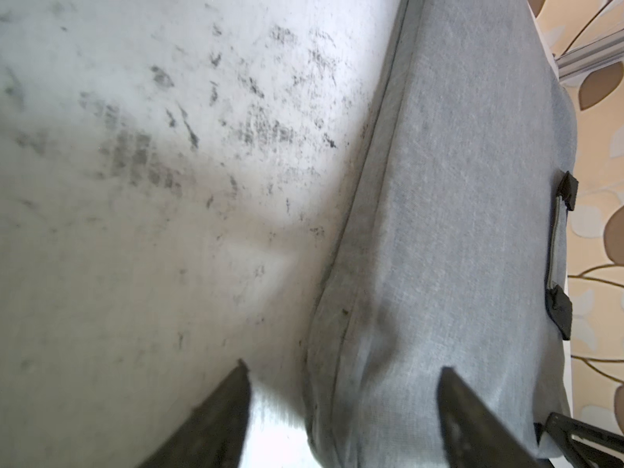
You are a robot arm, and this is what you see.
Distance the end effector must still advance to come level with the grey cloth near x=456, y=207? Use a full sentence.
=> The forward offset of the grey cloth near x=456, y=207 from the gripper's fingertips along the tool axis is 2.8 inches.
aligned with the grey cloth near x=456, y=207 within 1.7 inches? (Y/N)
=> N
